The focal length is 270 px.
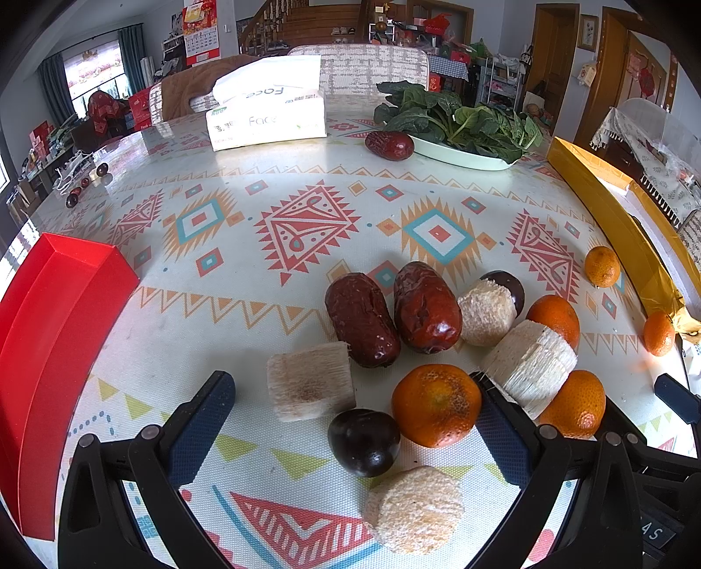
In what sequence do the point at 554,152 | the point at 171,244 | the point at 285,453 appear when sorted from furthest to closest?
the point at 554,152
the point at 171,244
the point at 285,453

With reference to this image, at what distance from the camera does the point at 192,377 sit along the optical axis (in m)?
0.114

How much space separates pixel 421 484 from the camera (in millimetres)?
82

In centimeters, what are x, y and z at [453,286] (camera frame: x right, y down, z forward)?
(6.0, -0.5, 14.9)

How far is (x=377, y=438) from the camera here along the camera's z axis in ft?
0.259

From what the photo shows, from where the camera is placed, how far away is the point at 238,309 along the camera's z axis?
0.139 m

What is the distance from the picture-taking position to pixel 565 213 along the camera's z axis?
0.208 metres

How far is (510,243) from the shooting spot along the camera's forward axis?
173 millimetres

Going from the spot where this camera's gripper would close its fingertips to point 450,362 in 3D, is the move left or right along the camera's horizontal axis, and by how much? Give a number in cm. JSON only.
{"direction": "right", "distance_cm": 4.9}

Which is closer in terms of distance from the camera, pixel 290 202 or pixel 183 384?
pixel 183 384

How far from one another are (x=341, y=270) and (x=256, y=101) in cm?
23.7

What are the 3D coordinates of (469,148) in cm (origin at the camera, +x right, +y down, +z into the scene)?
(11.9, -14.7, 22.1)

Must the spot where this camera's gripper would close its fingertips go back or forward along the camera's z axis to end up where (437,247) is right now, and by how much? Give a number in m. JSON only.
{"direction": "forward", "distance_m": 0.037}

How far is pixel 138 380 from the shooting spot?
0.361 feet

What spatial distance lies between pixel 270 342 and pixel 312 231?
0.271 ft

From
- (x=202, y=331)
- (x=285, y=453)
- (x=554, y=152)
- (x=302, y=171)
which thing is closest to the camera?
(x=285, y=453)

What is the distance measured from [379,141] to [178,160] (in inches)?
10.43

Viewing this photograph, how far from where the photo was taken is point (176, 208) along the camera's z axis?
203 millimetres

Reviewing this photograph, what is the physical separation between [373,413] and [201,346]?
0.096 meters

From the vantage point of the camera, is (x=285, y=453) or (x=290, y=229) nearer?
(x=285, y=453)

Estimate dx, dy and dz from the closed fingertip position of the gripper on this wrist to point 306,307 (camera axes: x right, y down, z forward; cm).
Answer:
(-2.3, -2.8, 1.0)

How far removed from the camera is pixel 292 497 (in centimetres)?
8.5

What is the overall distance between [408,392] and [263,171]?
0.233m

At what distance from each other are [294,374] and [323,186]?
0.168m

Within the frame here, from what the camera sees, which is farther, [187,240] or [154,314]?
[187,240]

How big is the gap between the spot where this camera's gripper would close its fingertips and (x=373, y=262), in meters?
0.062

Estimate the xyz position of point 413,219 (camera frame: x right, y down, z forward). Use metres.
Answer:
(0.046, -0.055, 0.185)
